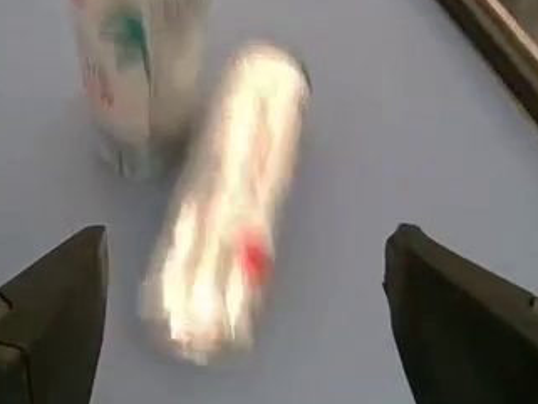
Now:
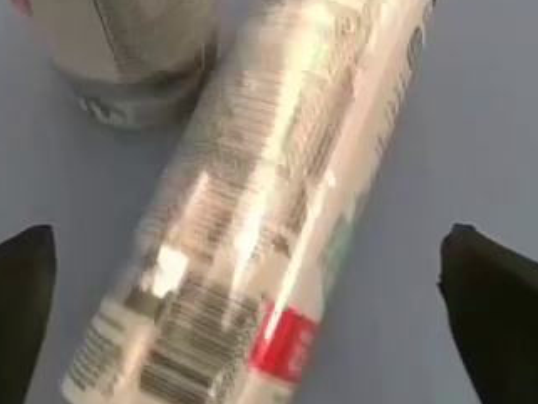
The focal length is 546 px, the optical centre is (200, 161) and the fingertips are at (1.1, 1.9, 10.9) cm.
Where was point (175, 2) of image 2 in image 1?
[176, 95]
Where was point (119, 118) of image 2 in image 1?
[138, 171]
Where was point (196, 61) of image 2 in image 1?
[180, 131]
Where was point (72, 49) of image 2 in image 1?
[127, 127]
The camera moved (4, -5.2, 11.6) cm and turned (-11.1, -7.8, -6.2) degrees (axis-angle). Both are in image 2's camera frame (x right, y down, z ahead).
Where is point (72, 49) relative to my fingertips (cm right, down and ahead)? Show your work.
Same point in image 1: (127, 127)
Lens distortion: small
Corrected for the turn = (127, 127) rotated by (11.1, 7.8, 6.2) degrees = (211, 15)
Parallax in x = 211 - 72 = 139 px
Pixels from centre = 211 - 200 = 11 px
Depth = (focal length * move right - pixels from centre * move ahead) / parallax = (546 * 4 - 11 * 11.6) / 139 = (2184 - 127.6) / 139 = 2056.4 / 139 = 14.8 cm
Right of the camera = (x - centre x) * depth / focal length = (72 - 200) * 14.8 / 546 = -3.5 cm
Down from the camera = (y - centre y) * depth / focal length = (49 - 161) * 14.8 / 546 = -3.0 cm
From the fingertips = (right, down, depth) - fingertips = (-3.5, -3.0, 14.8) - (1.1, 1.9, 10.9) = (-4.6, -4.9, 3.9) cm
Between the fingers? no
